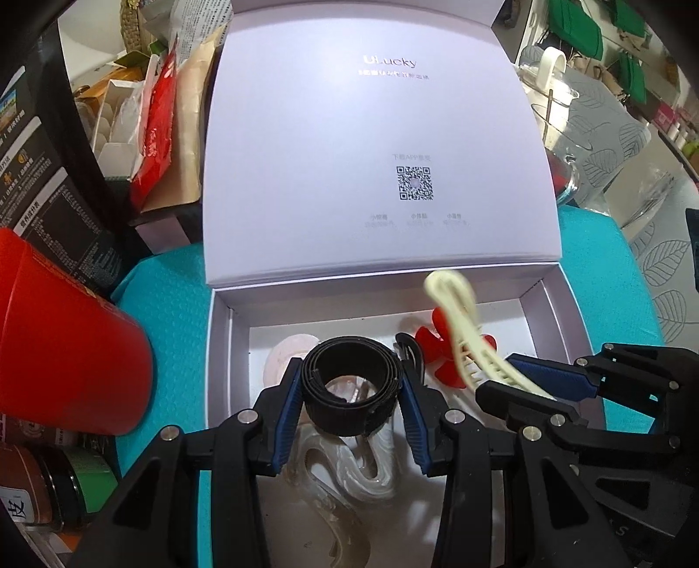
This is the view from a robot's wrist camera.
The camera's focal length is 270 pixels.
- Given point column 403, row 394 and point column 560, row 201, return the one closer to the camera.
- point column 403, row 394
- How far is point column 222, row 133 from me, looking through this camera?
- 11.6 cm
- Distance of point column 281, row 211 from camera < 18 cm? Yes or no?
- yes
